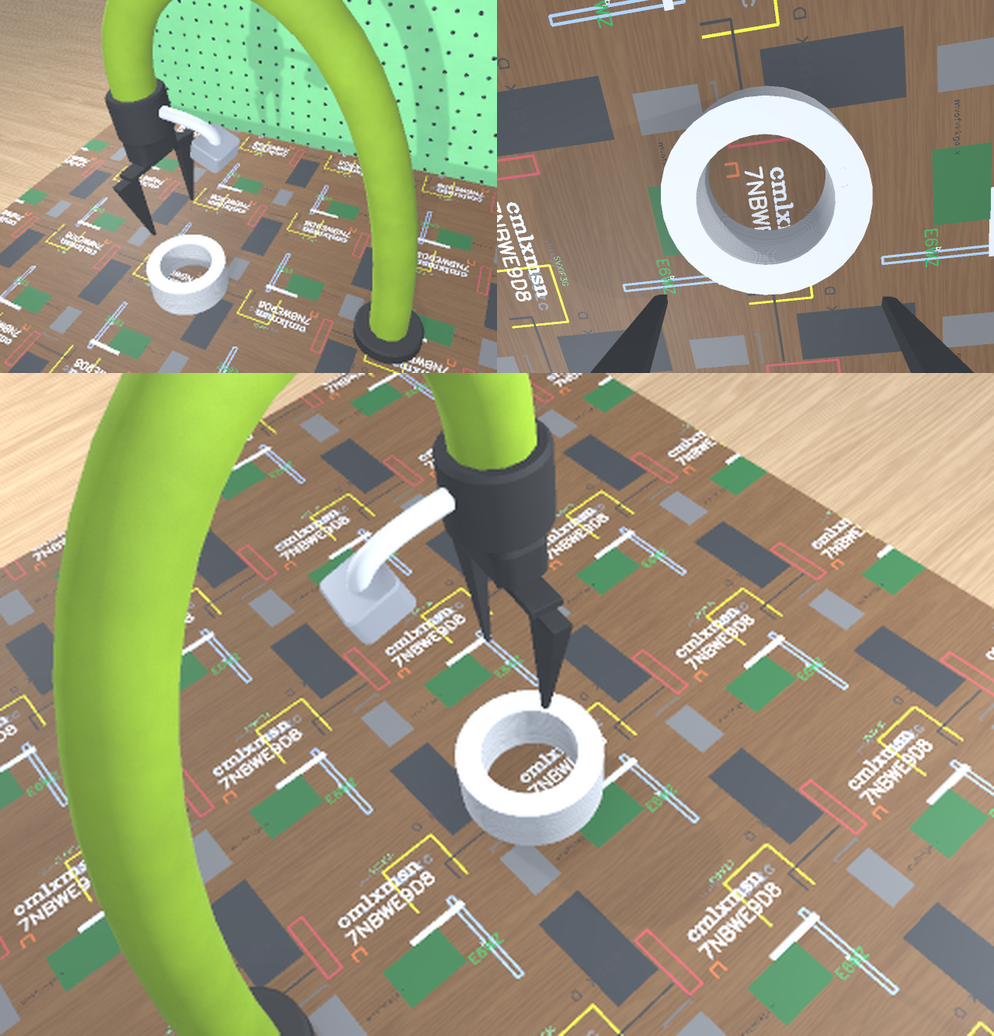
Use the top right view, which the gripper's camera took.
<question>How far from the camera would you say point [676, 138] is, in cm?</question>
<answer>About 28.0 cm</answer>
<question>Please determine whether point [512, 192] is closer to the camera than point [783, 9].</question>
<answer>No</answer>
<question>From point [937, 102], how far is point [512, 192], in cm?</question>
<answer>About 28.3 cm</answer>
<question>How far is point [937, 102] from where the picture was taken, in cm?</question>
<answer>About 26.2 cm</answer>
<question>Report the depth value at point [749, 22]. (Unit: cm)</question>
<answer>About 25.5 cm</answer>
